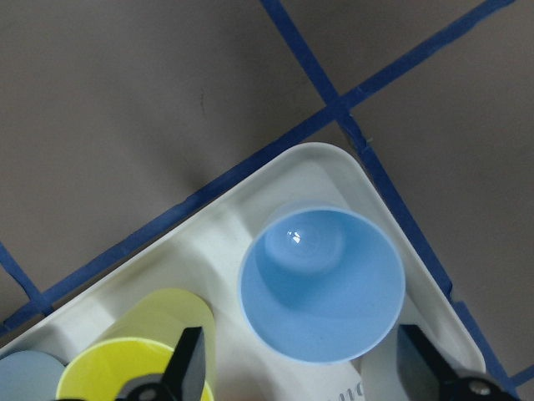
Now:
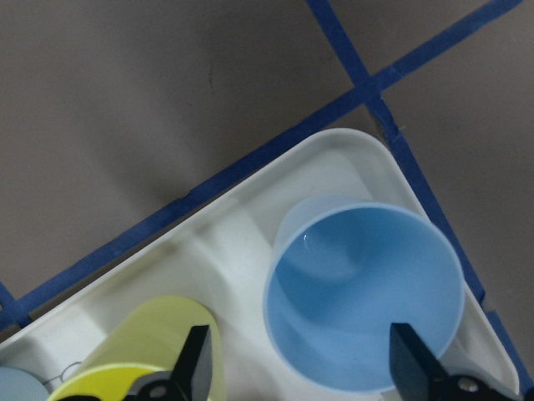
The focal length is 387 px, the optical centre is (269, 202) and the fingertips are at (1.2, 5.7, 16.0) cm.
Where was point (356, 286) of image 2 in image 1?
[328, 277]
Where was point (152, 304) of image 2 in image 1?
[155, 296]
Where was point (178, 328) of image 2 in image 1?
[176, 315]
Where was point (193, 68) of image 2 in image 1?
[187, 94]
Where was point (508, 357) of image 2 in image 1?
[474, 343]
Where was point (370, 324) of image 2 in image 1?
[337, 310]
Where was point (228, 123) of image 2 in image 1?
[218, 139]
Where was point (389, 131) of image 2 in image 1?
[358, 143]
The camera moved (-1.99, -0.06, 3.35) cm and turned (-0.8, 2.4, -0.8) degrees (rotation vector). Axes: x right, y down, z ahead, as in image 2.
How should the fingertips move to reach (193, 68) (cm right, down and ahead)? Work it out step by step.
Same point in image 1: (187, 94)
Lens distortion: small
Corrected for the turn = (187, 94) rotated by (0.8, -2.4, 0.8) degrees = (171, 86)
Parallax in x = 171 − 193 = -22 px
Pixels from centre = 171 − 269 = -98 px
Depth = (focal length × move right − pixels from centre × move ahead) ÷ parallax = (387 × (-1.99) − (-98) × 3.35) ÷ (-22) = (-770.13 − (-328.3)) ÷ (-22) = -441.83 ÷ (-22) = 20.1 cm
Right of the camera = (x − centre x) × depth ÷ focal length = (193 − 269) × 20.1 ÷ 387 = -3.9 cm
Down from the camera = (y − centre y) × depth ÷ focal length = (68 − 202) × 20.1 ÷ 387 = -7.0 cm
Offset = (right, down, depth) − fingertips = (-3.9, -7.0, 20.1) − (1.2, 5.7, 16.0) = (-5.1, -12.7, 4.1) cm
Would the fingertips close on that exact spot? no
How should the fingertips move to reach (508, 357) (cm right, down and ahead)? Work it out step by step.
Same point in image 1: (474, 343)
Lens distortion: small
Corrected for the turn = (474, 343) rotated by (0.8, -2.4, 0.8) degrees = (451, 337)
Parallax in x = 451 − 508 = -57 px
Pixels from centre = 451 − 269 = 182 px
Depth = (focal length × move right − pixels from centre × move ahead) ÷ parallax = (387 × (-1.99) − 182 × 3.35) ÷ (-57) = (-770.13 − 609.7) ÷ (-57) = -1379.83 ÷ (-57) = 24.2 cm
Right of the camera = (x − centre x) × depth ÷ focal length = (508 − 269) × 24.2 ÷ 387 = 14.9 cm
Down from the camera = (y − centre y) × depth ÷ focal length = (357 − 202) × 24.2 ÷ 387 = 9.7 cm
Offset = (right, down, depth) − fingertips = (14.9, 9.7, 24.2) − (1.2, 5.7, 16.0) = (13.7, 4.0, 8.2) cm
Would the fingertips close on that exact spot? no
